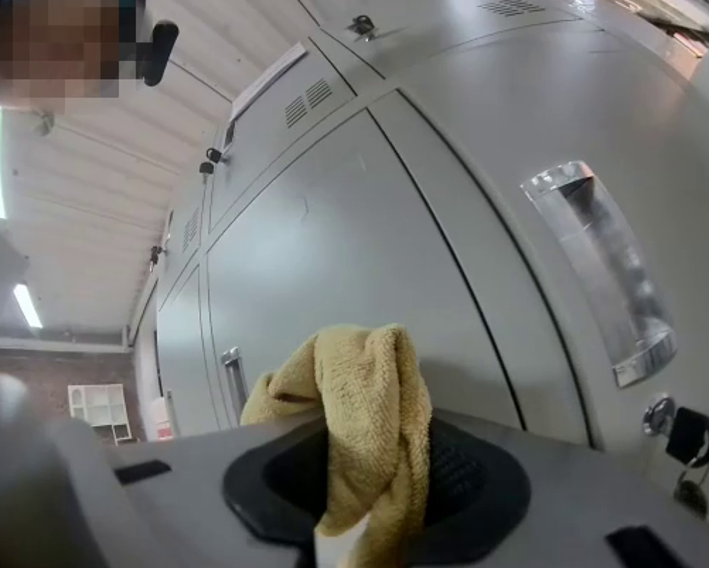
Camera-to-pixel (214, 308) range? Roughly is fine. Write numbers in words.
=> Two hundred thirty-six millimetres.
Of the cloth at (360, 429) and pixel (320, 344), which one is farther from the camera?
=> Pixel (320, 344).
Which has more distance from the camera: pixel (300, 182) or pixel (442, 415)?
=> Pixel (300, 182).
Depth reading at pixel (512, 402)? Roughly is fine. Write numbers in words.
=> Seventy-five millimetres.
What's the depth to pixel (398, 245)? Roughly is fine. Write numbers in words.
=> One hundred twenty-five millimetres.
